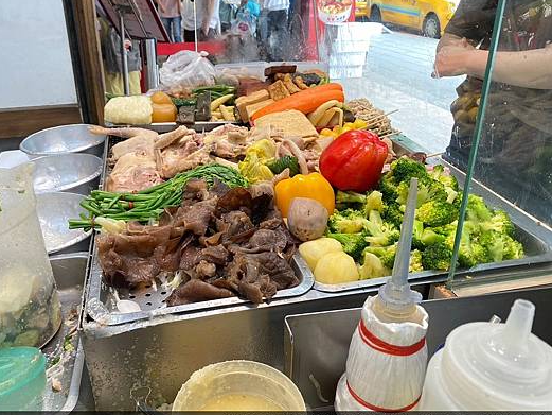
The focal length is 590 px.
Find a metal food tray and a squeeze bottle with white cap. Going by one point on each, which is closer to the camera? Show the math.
Metal food tray: at (521, 235), depth ≈ 73.6 cm
Squeeze bottle with white cap: at (389, 340), depth ≈ 50.4 cm
Comparison: 50.4 < 73.6
Closer to the camera: squeeze bottle with white cap
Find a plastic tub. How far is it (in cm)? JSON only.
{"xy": [238, 388], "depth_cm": 59.8}
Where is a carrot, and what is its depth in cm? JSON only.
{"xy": [304, 100], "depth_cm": 129.8}
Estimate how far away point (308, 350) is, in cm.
63.8
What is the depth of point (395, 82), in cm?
153.9
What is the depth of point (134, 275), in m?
0.772
